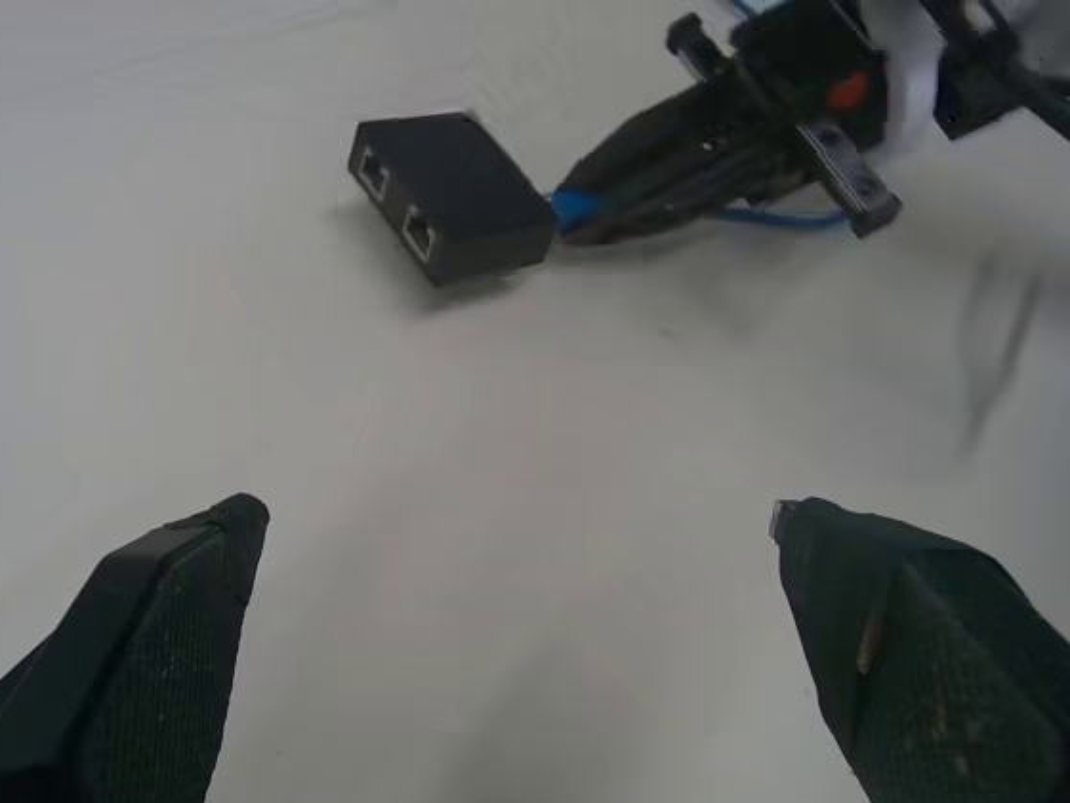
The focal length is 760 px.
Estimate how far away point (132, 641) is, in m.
0.066
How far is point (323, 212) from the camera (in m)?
0.256
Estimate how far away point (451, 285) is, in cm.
24.9
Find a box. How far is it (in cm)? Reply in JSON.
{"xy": [451, 189], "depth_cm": 23.2}
